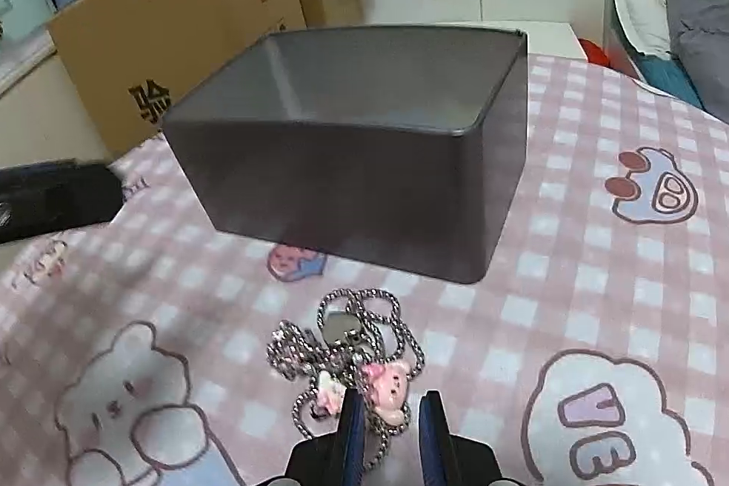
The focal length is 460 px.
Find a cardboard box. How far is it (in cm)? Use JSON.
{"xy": [147, 37], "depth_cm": 65.3}
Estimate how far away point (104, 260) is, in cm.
22.4
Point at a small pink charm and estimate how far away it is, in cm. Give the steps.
Position in the image: (386, 378)
Edge pixels: (385, 364), (385, 422)
Apparent span = 422 − 364 = 58 px
Physical span ≈ 2.0 cm
Depth = focal length × physical span / apparent span = 460 × 2.0 / 58 = 15.9 cm
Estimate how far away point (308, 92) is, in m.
0.157
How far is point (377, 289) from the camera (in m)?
0.178
